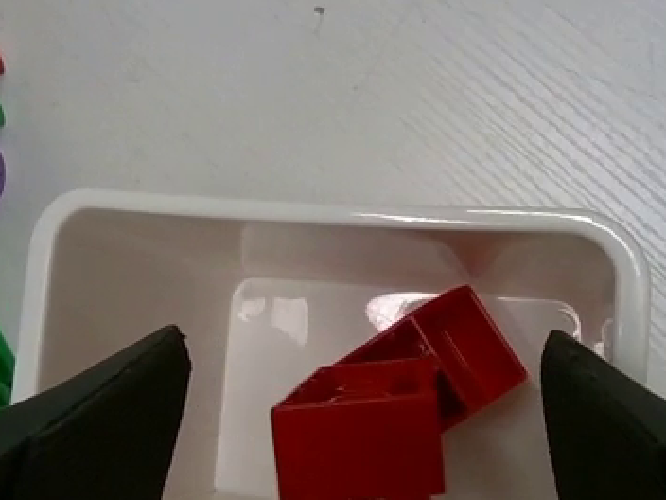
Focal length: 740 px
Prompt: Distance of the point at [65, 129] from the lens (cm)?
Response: The depth is 30.0 cm.

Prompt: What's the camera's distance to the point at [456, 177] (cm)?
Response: Roughly 24.8 cm from the viewpoint.

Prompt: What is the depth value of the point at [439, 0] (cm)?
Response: 25.6 cm or so.

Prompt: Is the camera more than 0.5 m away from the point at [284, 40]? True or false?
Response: false

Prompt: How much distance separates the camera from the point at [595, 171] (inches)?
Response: I'd say 9.2 in.

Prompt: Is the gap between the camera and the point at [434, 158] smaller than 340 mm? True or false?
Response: true

